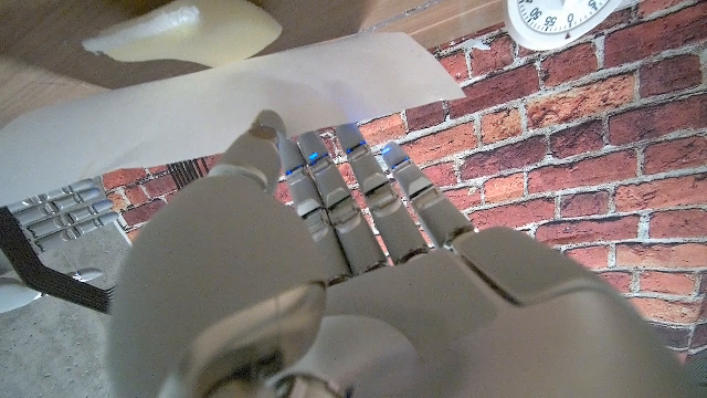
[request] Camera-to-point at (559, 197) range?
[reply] ~59.4 cm
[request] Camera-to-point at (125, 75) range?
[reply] ~22.9 cm
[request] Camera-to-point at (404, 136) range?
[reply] ~60.2 cm
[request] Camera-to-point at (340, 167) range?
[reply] ~65.0 cm
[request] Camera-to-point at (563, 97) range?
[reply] ~52.9 cm
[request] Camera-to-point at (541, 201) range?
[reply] ~60.5 cm
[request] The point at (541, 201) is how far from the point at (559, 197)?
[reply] ~3.7 cm
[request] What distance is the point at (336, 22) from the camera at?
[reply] ~26.8 cm
